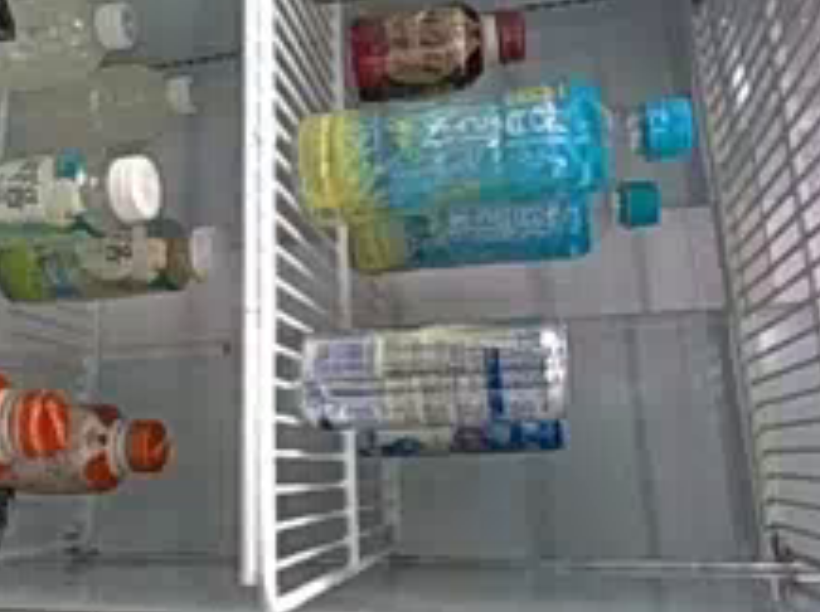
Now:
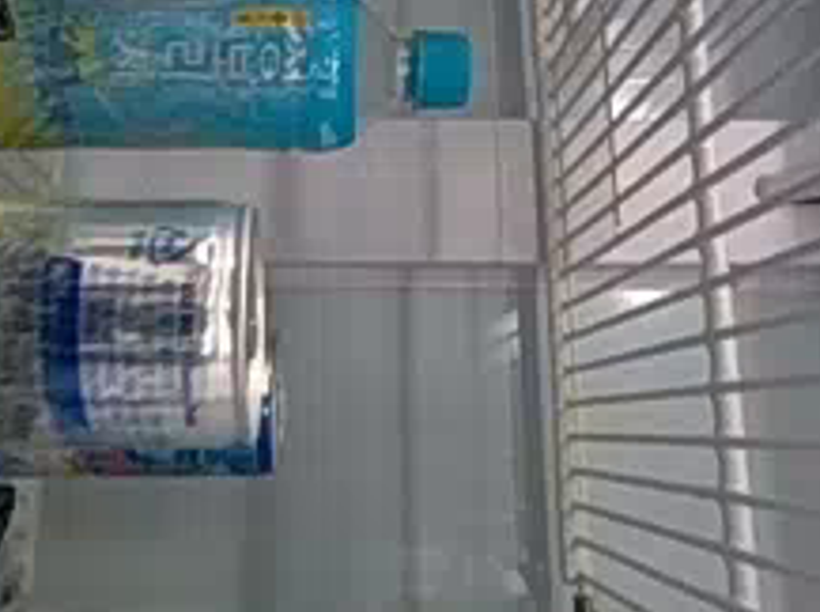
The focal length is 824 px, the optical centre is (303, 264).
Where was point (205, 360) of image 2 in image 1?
[551, 384]
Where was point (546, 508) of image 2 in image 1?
[748, 474]
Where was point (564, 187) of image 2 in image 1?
[740, 253]
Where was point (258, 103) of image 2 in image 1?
[533, 239]
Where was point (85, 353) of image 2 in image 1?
[503, 384]
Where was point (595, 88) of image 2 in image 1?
[752, 188]
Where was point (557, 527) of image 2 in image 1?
[757, 488]
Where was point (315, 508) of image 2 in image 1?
[580, 482]
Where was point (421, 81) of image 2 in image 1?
[628, 212]
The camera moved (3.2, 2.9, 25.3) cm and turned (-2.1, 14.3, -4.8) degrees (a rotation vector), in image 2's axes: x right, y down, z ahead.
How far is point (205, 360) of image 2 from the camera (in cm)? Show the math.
Match in image 1: (551, 384)
Lens distortion: small
With the camera's turn undone = (551, 384) rotated by (2.1, -14.3, 4.8) degrees = (329, 360)
Disparity in x = 329 − 205 = 124 px
Pixels from centre = 329 − 303 = 26 px
Depth = (focal length × move right − pixels from centre × move ahead) / disparity = (824 × 3.2 − 26 × 25.3) / 124 = (2636.8 − 657.8) / 124 = 1979 / 124 = 16.0 cm
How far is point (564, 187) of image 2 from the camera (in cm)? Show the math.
Match in image 1: (740, 253)
Lens distortion: small
With the camera's turn undone = (740, 253) rotated by (2.1, -14.3, 4.8) degrees = (504, 250)
Disparity in y = 250 − 187 = 63 px
Pixels from centre = 250 − 264 = -14 px
Depth = (focal length × move down − pixels from centre × move ahead) / disparity = (824 × 2.9 − (-14) × 25.3) / 63 = (2389.6 − (-354.2)) / 63 = 2743.8 / 63 = 43.6 cm
